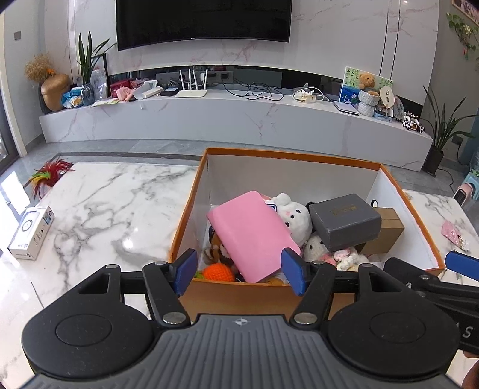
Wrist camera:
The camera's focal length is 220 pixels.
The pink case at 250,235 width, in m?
Roughly 0.075 m.
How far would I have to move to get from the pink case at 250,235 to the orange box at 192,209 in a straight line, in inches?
Roughly 2.9 in.
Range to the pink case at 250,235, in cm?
Roughly 25.2 cm.
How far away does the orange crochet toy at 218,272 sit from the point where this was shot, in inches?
Roughly 9.6 in.
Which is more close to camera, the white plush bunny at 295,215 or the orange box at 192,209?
The orange box.
